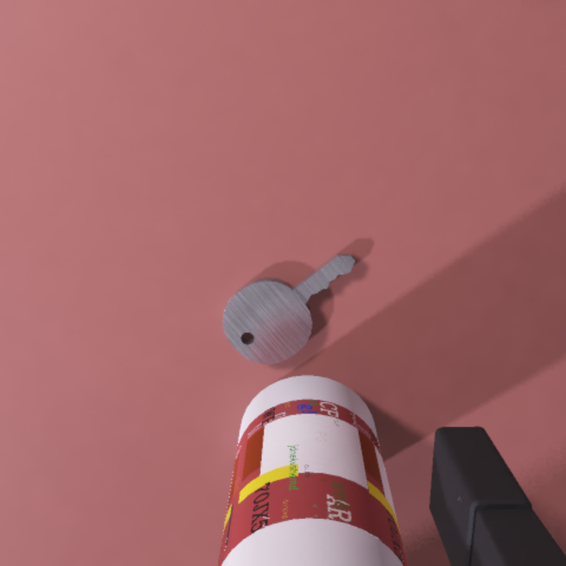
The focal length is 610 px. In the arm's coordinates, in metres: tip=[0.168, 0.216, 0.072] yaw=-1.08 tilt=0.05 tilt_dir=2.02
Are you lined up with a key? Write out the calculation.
Key: pixel (277, 313)
Where the gripper would land: (237, 339)
Gap right in the picture ≈ 0.012 m
Gap up in the picture ≈ 0.008 m
Picture right, in the arm's axes = (cos(yaw), sin(yaw)) = (cos(-1.08), sin(-1.08)) = (0.471, -0.882)
Picture up, in the arm's axes = (-sin(yaw), cos(yaw)) = (0.882, 0.471)
Move = gap right · picture right + gap up · picture up = 0.012 · (0.471, -0.882) + 0.008 · (0.882, 0.471) = (0.013, -0.007) m
Goal = tip + move = (0.168, 0.216) + (0.013, -0.007) = (0.181, 0.209) m
Length of the move = √(0.013² + (-0.007)²) = 0.015 m
Lined up (within 0.02 m)? 0.015 < 0.02, so yes
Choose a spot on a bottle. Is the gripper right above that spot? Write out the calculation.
Bottle: pixel (309, 482)
Where the gripper would land: (237, 339)
Gap right in the picture ≈ 0.021 m
Gap up in the picture ≈ -0.014 m
Picture right, in the arm's axes = (cos(yaw), sin(yaw)) = (cos(-1.08), sin(-1.08)) = (0.471, -0.882)
Picture up, in the arm's axes = (-sin(yaw), cos(yaw)) = (0.882, 0.471)
Move = gap right · picture right + gap up · picture up = 0.021 · (0.471, -0.882) + (-0.014) · (0.882, 0.471) = (-0.002, -0.025) m
Goal = tip + move = (0.168, 0.216) + (-0.002, -0.025) = (0.166, 0.191) m
Length of the move = √((-0.002)² + (-0.025)²) = 0.025 m
Lined up (within 0.02 m)? 0.025 ≥ 0.02, so no
